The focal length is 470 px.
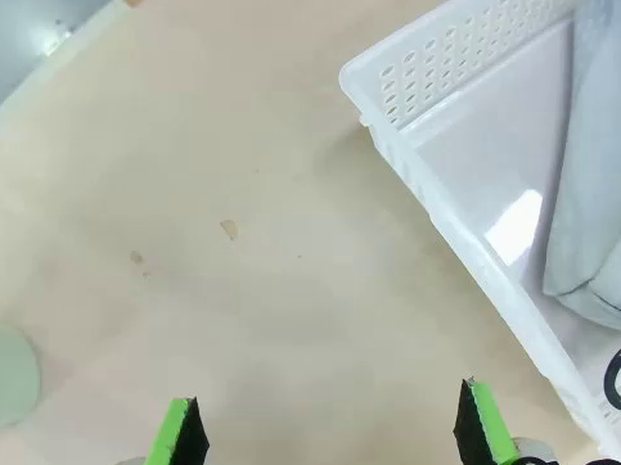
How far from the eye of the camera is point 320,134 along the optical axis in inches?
10.47

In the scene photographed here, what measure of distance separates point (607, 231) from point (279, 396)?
0.186m

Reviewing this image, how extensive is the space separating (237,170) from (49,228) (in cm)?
13.8

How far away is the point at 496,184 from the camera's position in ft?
0.803

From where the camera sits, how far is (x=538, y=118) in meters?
0.248

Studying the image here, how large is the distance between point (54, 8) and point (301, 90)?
1519 millimetres

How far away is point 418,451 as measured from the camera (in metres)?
0.224

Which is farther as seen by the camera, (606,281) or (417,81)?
(417,81)

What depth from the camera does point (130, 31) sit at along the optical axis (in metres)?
0.306

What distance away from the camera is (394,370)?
0.235m

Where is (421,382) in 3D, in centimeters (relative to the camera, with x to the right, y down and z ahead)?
(5.9, 7.8, 23.1)

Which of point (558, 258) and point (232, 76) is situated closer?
point (558, 258)

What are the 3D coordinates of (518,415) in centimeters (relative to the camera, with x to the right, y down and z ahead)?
(11.3, 9.6, 22.0)

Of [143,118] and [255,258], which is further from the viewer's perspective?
[143,118]

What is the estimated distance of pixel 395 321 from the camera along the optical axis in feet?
0.786

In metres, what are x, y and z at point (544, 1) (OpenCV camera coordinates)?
(0.141, -0.140, 0.232)

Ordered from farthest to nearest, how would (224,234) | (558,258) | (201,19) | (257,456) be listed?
(201,19) > (224,234) > (257,456) > (558,258)

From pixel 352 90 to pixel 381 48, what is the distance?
2.6 centimetres

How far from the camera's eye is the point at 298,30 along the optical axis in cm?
28.3

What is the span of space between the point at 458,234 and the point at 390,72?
0.084 meters

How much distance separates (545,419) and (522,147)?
153 millimetres

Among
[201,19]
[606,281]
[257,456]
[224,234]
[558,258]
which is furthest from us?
[201,19]

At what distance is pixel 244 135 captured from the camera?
0.273 metres
